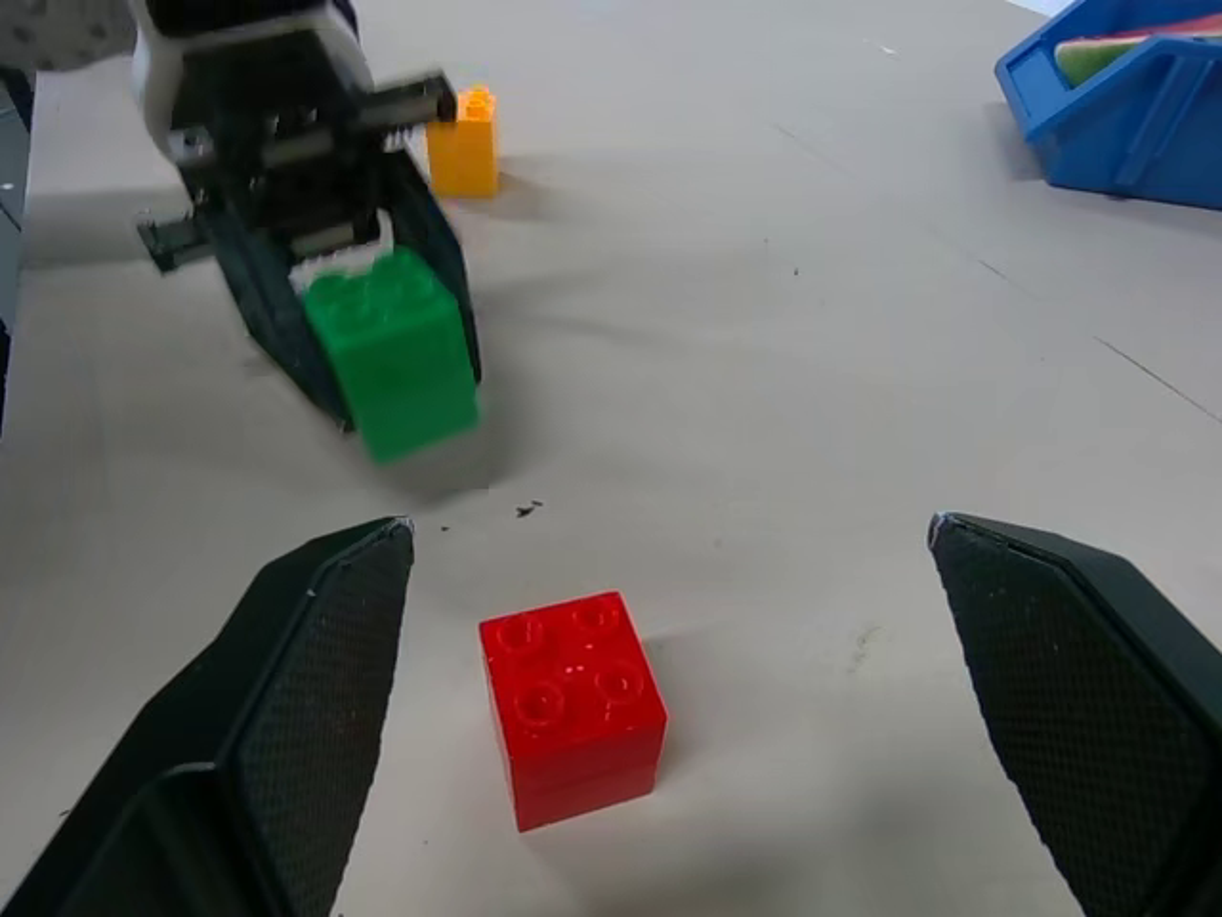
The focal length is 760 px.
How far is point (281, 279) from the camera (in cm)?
18.9
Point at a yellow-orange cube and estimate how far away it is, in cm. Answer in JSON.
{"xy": [464, 170], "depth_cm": 33.4}
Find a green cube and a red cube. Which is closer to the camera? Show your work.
Green cube: pixel (388, 323), depth ≈ 17.2 cm
Red cube: pixel (579, 707), depth ≈ 13.8 cm
Depths: 13.8 < 17.2
Closer to the camera: red cube
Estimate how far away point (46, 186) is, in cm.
33.7
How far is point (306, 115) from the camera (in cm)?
18.9
